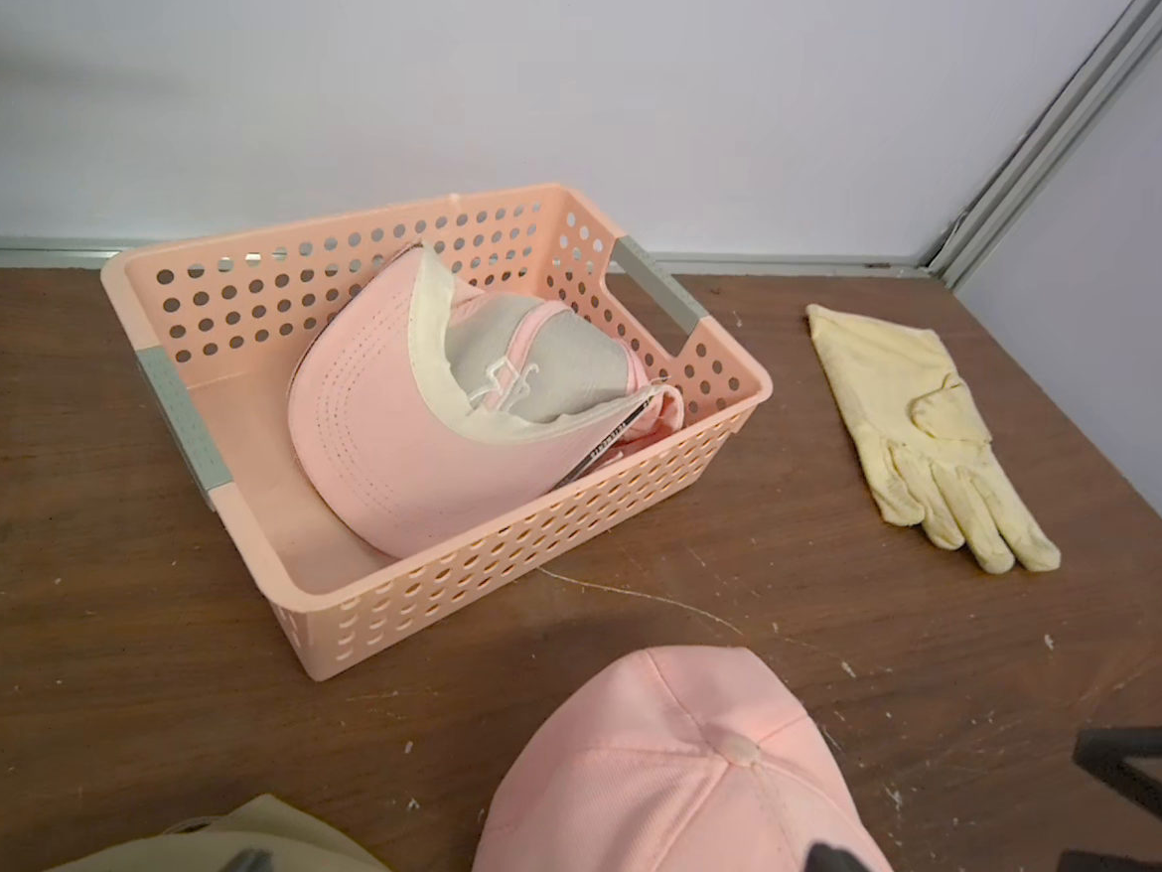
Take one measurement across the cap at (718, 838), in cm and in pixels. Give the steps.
Physical span ≈ 13.4 cm
Endpoints: (481, 838), (870, 838)
Span in pixels = 870 - 481 = 389 px
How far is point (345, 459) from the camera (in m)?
0.37
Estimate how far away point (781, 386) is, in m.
0.53
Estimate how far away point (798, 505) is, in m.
0.46
